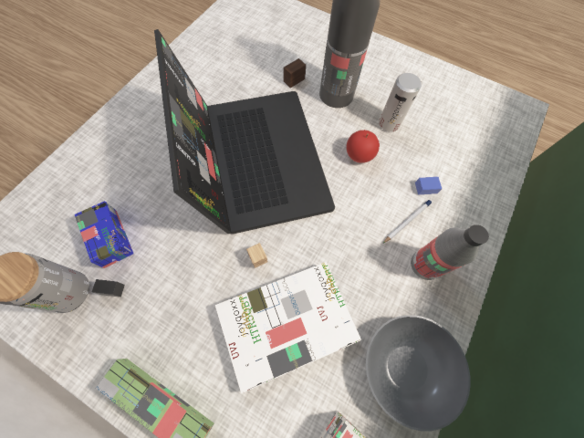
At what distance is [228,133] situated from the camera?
72.1 cm

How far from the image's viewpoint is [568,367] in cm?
47.5

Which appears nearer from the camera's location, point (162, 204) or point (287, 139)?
point (162, 204)

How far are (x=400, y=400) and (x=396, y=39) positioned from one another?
195.7 cm

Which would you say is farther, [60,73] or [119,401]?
[60,73]

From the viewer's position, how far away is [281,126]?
28.89 inches

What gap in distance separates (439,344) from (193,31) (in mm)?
971

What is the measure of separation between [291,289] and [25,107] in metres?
1.831

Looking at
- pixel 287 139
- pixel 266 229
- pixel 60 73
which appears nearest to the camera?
pixel 266 229

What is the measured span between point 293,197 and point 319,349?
0.304 metres

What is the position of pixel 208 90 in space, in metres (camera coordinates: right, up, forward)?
(-0.211, 0.325, 0.785)

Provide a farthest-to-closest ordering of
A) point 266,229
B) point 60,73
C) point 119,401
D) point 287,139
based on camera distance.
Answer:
point 60,73
point 287,139
point 266,229
point 119,401

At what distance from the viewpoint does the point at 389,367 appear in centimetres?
54.8

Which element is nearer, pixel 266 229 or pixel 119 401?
pixel 119 401

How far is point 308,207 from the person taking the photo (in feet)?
2.147

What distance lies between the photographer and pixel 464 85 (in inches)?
32.15

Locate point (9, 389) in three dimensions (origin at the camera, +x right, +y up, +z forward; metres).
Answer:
(-0.544, -0.328, 0.597)

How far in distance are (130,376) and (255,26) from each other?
0.902 meters

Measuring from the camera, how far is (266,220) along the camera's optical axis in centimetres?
64.1

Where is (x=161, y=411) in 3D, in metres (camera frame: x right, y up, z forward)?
(-0.205, -0.302, 0.485)

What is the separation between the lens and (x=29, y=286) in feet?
1.486

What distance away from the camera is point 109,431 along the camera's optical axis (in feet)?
2.185

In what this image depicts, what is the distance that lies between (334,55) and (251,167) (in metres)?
0.292
